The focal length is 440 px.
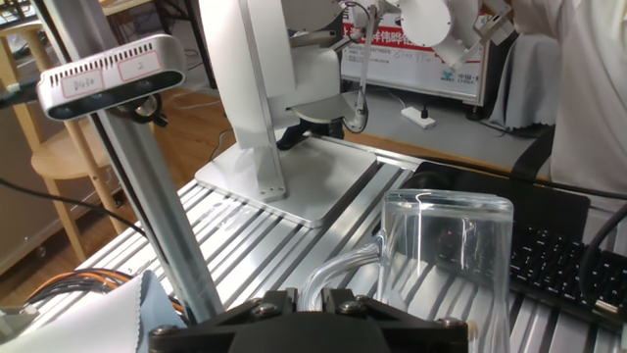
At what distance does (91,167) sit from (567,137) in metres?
1.321

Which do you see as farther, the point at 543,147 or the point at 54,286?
the point at 543,147

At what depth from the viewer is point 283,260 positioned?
2.102 feet

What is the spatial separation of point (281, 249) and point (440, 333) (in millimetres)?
547

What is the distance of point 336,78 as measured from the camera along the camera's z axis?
657mm

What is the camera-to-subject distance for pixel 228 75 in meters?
0.615

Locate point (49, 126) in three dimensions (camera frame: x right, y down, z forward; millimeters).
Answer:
(-1098, -187, 1830)

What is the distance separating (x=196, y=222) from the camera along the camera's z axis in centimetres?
73.5

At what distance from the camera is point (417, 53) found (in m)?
2.620

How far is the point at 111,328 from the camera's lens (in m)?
0.554

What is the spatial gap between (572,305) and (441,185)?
0.794 ft

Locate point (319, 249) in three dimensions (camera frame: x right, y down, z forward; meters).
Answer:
(0.005, 0.113, 0.648)

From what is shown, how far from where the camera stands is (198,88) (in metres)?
3.598

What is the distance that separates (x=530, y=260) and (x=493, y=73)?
2.147 m

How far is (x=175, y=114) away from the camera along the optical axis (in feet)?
10.672

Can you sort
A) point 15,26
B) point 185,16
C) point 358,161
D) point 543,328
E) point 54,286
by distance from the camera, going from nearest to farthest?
point 543,328 → point 54,286 → point 358,161 → point 15,26 → point 185,16

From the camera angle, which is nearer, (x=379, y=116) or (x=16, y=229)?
(x=16, y=229)

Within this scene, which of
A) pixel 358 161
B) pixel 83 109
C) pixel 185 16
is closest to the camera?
pixel 83 109

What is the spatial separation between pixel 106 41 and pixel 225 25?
0.978ft

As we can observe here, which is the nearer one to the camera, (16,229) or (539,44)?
(16,229)

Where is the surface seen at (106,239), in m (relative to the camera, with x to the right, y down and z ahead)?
(-1.000, 0.319, 2.116)

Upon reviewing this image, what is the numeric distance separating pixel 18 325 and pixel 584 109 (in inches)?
40.96

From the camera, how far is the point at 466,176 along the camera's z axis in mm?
727
